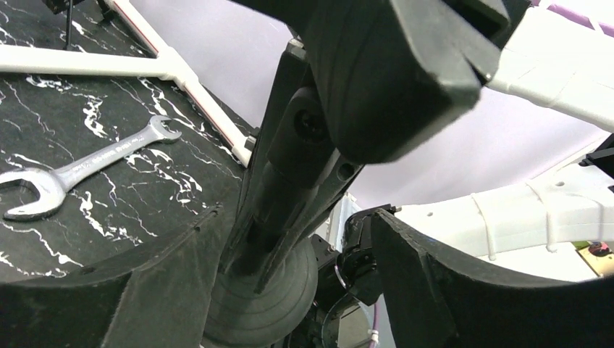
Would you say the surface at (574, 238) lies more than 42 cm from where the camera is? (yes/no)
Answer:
no
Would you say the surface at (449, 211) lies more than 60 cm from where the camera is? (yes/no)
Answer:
no
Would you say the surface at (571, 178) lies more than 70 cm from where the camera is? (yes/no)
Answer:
no
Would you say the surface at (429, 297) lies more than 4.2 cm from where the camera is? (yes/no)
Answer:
yes
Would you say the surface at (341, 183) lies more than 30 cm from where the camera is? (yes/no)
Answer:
no
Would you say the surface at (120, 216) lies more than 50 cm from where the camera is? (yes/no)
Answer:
no
